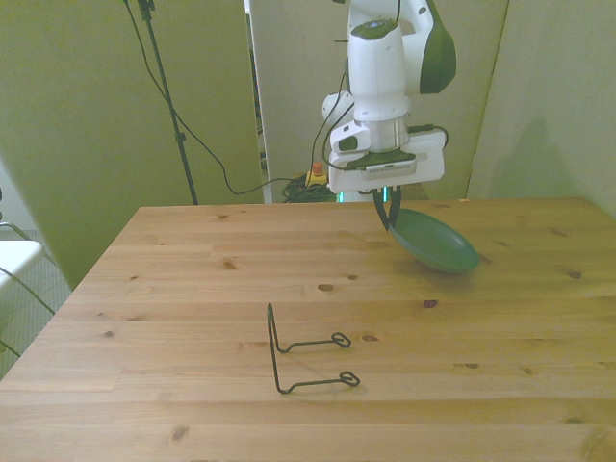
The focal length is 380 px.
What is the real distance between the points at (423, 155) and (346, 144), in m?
0.133
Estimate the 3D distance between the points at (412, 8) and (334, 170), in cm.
33.0
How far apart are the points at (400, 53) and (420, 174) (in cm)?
20.1
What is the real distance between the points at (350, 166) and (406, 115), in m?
0.120
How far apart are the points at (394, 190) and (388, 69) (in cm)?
21.1
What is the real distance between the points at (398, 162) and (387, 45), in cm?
18.8
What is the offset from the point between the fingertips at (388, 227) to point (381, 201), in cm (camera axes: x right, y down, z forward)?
-2.1, -4.7, -4.2
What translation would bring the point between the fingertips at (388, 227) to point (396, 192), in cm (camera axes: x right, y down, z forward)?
0.3, -6.3, -5.3
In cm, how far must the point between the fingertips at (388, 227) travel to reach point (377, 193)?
8.4
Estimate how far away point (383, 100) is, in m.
0.566
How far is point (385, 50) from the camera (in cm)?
53.2
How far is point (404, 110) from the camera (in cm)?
59.0
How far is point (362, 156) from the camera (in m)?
0.627
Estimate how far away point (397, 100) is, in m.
0.573
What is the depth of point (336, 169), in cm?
64.9
